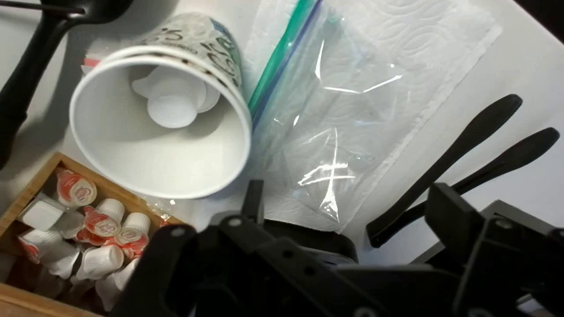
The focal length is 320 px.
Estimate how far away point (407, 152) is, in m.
0.340
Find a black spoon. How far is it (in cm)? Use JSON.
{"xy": [494, 116], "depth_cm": 30.5}
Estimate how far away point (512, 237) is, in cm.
10.9
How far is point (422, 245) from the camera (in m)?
0.445
